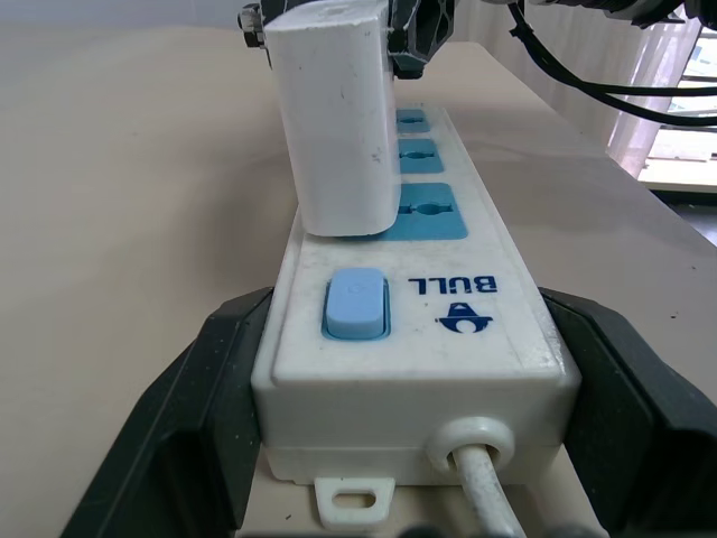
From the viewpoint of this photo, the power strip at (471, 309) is 0.09 m away.
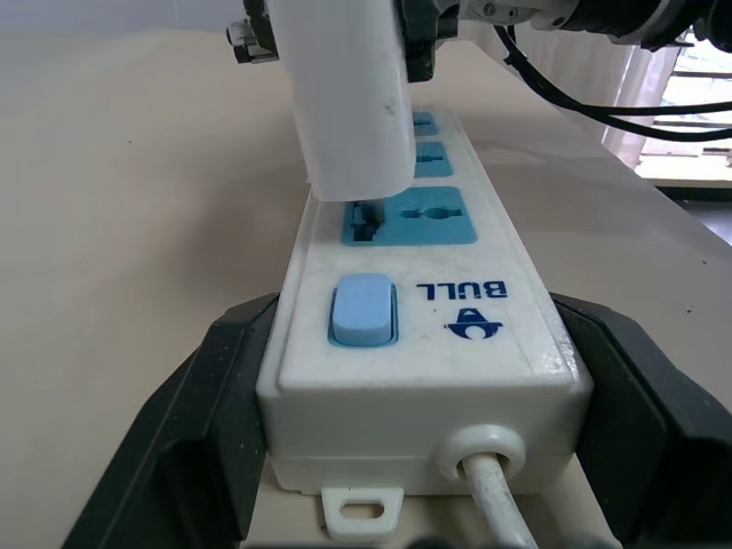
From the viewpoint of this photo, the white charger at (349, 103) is 0.08 m away.
